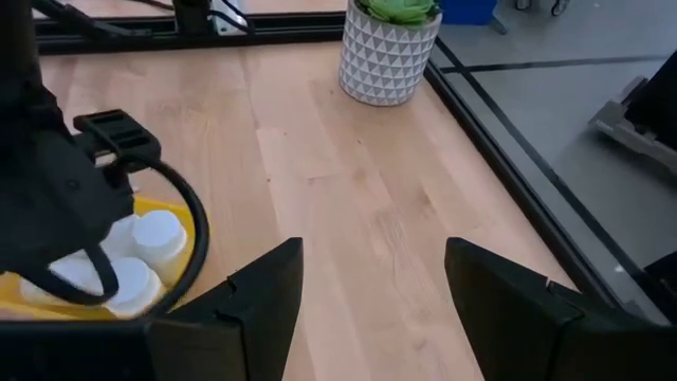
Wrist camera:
Are both of these false from the camera's view: 'the bottle near [159, 232] is right of the gripper' and 'the gripper is left of the bottle near [159, 232]'?
yes
Which way should a virtual pan shift the view, right or left, so that the yellow basket near [15, 306] drifts toward the centre?
left
If you cut the photo in half but wanted to keep the part of the yellow basket near [15, 306], which half would you throw away, left or right?
right
